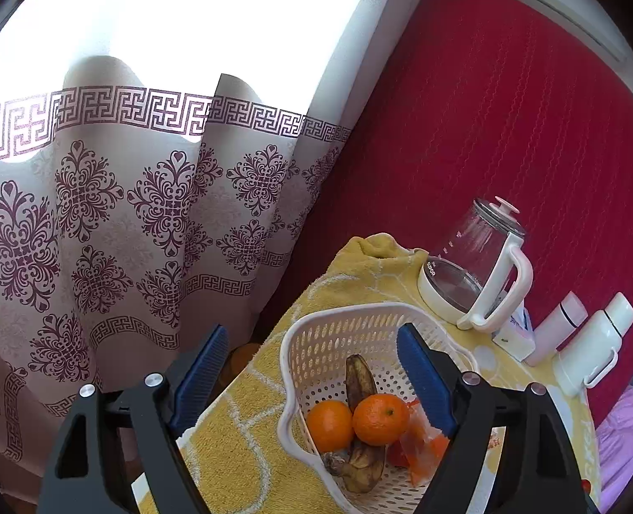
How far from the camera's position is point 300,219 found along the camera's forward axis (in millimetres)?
741

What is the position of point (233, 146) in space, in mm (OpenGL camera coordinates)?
(-155, 209, -435)

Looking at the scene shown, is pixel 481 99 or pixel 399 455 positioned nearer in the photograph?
pixel 399 455

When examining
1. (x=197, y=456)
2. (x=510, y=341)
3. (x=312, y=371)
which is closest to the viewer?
(x=197, y=456)

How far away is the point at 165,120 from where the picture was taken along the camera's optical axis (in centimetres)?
22.8

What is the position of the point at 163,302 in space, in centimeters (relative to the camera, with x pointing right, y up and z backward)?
(-25.3, -7.5, -36.6)

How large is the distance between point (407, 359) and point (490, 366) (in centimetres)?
33.6

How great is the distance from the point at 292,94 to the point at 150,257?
385mm

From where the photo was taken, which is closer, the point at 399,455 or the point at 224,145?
the point at 399,455

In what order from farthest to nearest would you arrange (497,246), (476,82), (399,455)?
(476,82), (497,246), (399,455)

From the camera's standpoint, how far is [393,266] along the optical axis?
0.409m

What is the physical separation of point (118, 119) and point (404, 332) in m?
0.367

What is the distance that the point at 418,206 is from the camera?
2.518 feet

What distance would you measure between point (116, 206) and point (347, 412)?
0.375 m

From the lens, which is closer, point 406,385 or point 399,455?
point 399,455

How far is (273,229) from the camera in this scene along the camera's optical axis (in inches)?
28.78

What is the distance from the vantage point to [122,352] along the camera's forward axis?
410 millimetres

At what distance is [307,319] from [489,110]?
2.947 feet

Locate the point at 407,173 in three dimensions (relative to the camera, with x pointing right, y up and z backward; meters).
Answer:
(0.295, 0.268, -0.764)

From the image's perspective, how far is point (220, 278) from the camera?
1.949ft

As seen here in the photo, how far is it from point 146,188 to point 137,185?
0.015 metres

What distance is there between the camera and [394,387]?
0.758 ft

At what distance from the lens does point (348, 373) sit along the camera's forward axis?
198 millimetres
